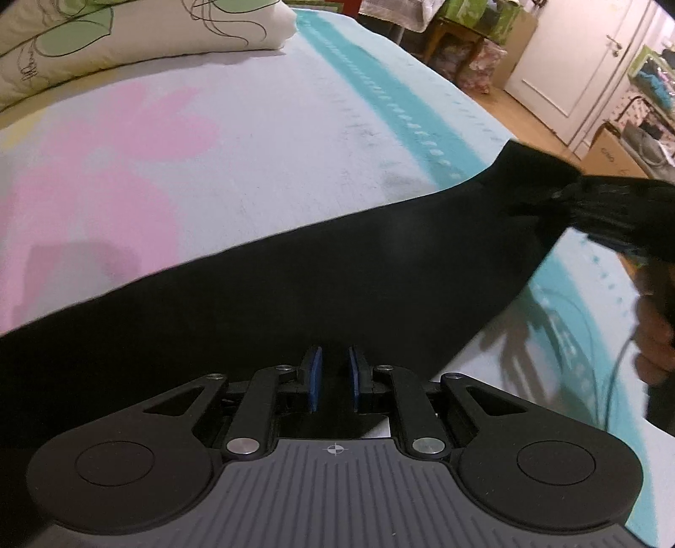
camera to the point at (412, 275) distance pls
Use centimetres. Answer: about 19.1 cm
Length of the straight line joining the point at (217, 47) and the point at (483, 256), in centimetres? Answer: about 45.6 cm
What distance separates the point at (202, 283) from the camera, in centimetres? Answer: about 15.9 cm
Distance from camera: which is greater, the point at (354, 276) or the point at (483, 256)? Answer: the point at (483, 256)
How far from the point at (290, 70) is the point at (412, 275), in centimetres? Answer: about 33.5 cm
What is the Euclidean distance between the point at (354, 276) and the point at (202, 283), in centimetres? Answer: about 8.7 cm
